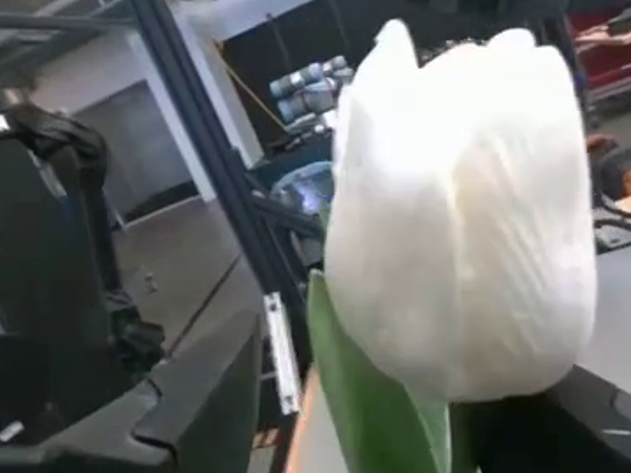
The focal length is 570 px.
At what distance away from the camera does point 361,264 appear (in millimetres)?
77

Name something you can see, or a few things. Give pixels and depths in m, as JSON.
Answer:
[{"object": "white tulip", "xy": [456, 213], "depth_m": 0.069}]

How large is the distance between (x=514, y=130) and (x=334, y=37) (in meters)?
4.80

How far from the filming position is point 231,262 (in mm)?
4592

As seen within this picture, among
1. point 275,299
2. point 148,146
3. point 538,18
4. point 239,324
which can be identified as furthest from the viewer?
point 148,146

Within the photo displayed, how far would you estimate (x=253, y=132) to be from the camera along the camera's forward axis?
15.645 feet

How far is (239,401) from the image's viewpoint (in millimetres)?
81

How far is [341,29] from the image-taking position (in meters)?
4.58

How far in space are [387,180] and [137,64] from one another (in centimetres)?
533.1

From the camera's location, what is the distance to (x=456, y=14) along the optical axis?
1.193 feet

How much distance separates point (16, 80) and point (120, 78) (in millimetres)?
895

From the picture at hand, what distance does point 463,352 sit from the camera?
0.237ft

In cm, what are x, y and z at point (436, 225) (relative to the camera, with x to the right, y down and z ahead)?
(1.5, -0.1, 7.0)

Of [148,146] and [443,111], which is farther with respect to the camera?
[148,146]

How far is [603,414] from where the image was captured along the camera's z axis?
0.220 ft

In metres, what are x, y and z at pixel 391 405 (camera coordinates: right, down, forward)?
(0.012, 0.026, 0.088)

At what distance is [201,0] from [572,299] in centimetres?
519.0

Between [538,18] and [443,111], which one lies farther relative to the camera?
[538,18]
